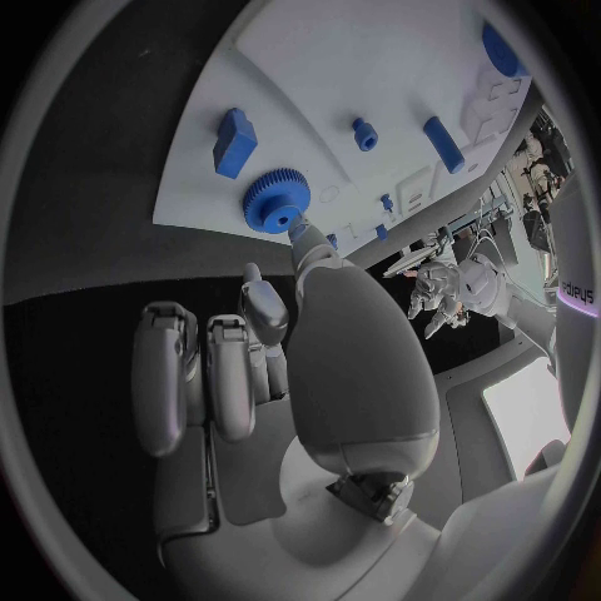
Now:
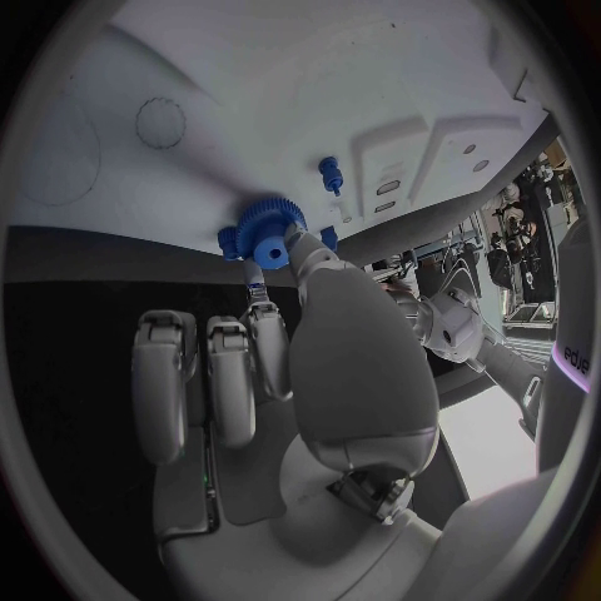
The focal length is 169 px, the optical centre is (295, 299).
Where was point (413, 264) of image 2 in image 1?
[449, 240]
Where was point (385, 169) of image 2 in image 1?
[412, 191]
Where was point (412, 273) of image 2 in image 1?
[449, 249]
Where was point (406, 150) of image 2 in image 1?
[421, 181]
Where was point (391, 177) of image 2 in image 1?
[415, 190]
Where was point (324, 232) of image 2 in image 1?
[378, 227]
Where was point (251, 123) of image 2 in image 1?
[358, 189]
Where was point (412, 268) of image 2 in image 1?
[448, 244]
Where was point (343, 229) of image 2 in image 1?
[389, 223]
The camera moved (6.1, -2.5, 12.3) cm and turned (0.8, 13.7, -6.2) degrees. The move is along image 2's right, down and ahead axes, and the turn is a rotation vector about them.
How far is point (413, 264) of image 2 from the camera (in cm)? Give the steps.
Match in image 1: (449, 240)
Lens distortion: too large to triangulate
Depth: about 110.2 cm
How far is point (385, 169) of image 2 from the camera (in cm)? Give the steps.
Match in image 1: (412, 191)
Lens distortion: too large to triangulate
Depth: about 10.5 cm
